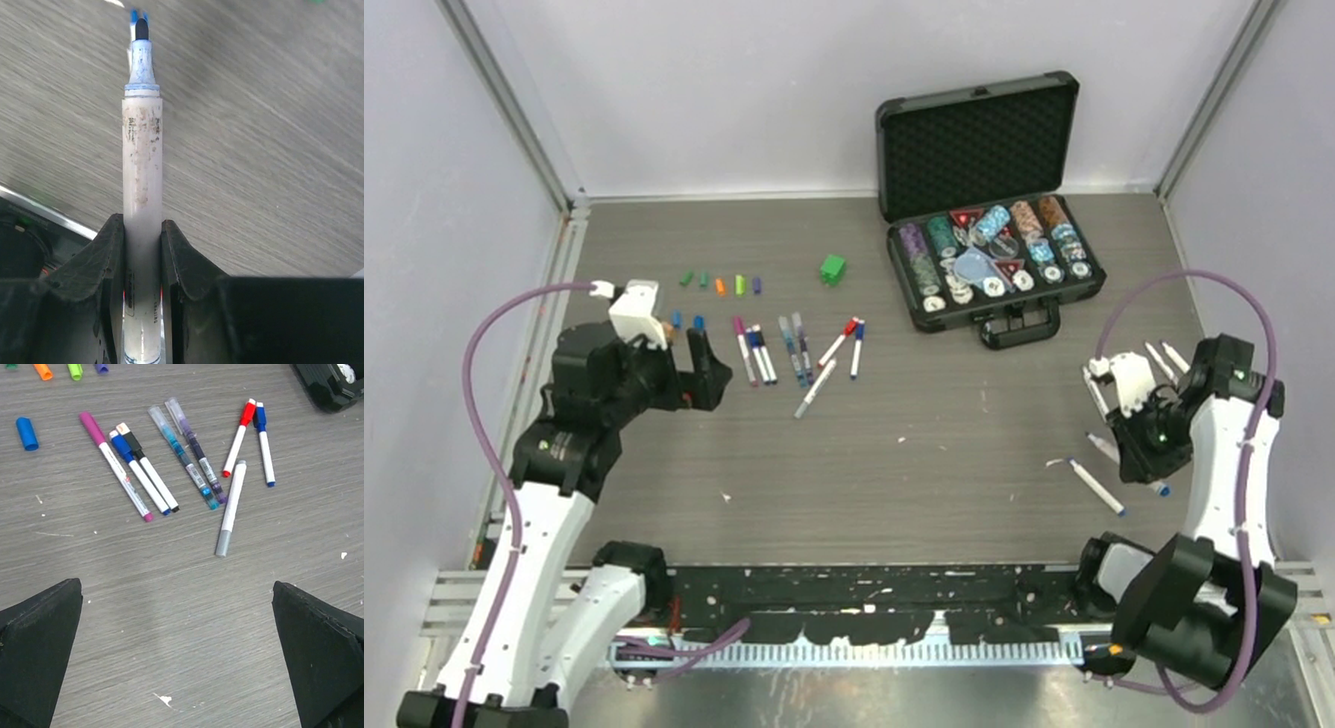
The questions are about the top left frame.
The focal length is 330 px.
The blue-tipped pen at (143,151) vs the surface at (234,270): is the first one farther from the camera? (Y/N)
N.

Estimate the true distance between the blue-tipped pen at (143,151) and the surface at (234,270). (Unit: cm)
20.7 cm.

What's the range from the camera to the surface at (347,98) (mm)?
210 mm.

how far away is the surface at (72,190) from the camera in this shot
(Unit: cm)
24.4 cm.

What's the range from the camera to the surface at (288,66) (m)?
0.199 m.

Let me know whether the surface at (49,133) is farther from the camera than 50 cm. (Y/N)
N.

